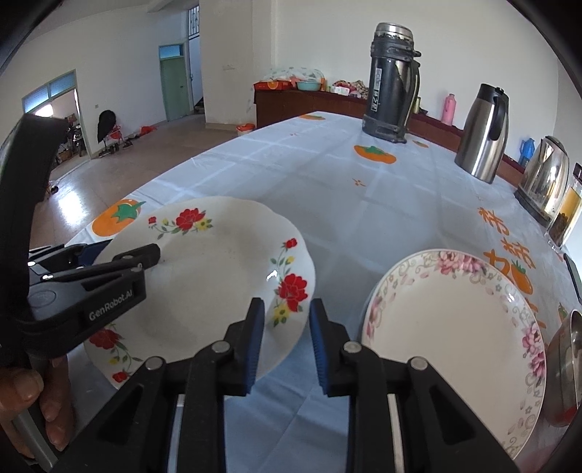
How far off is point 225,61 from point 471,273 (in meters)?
3.867

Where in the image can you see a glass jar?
(565,214)

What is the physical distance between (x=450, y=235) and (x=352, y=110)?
214.7 centimetres

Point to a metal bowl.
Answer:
[567, 367]

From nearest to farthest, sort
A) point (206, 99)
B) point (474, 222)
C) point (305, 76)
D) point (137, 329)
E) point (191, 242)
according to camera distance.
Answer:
1. point (137, 329)
2. point (191, 242)
3. point (474, 222)
4. point (305, 76)
5. point (206, 99)

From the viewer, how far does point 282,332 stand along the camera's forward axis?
111 millimetres

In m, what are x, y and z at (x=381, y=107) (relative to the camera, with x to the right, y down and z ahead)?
(0.236, -0.346, 0.425)

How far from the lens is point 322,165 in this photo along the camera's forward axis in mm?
320

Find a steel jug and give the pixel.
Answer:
[482,134]

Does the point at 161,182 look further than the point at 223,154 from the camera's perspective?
No

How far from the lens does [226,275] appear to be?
167 mm

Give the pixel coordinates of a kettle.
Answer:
(543, 182)

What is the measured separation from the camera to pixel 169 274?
0.164m

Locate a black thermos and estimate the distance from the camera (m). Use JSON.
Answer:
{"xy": [393, 80], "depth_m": 0.365}

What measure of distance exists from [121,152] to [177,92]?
252.6cm

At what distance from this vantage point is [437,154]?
0.456 metres

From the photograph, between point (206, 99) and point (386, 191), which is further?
point (206, 99)

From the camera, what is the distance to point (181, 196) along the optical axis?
25.8cm

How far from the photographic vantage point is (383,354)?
0.377 feet

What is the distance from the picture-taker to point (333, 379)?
0.062 metres

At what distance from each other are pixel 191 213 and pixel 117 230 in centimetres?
11.9

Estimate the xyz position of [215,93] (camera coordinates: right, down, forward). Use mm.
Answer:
(-1156, -2598, 2933)
